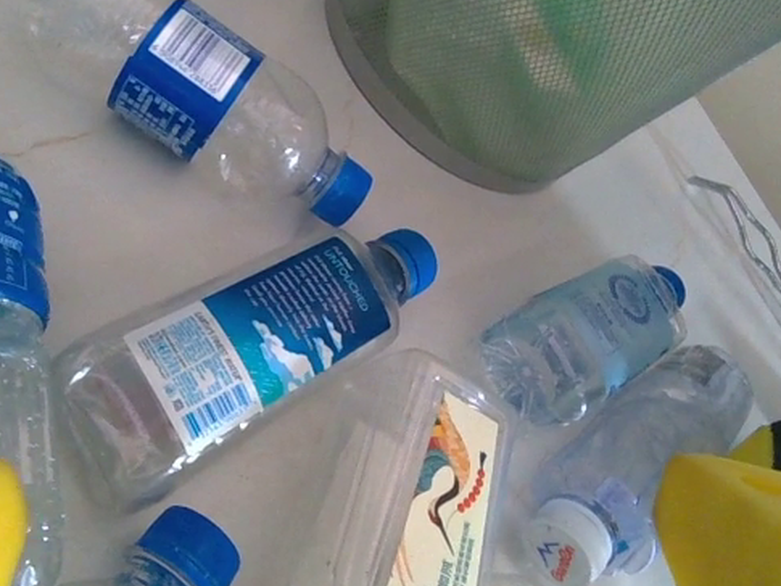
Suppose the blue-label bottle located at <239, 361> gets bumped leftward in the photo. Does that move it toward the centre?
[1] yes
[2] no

2

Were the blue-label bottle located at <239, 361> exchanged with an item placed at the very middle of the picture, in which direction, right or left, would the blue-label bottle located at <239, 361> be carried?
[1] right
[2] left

1

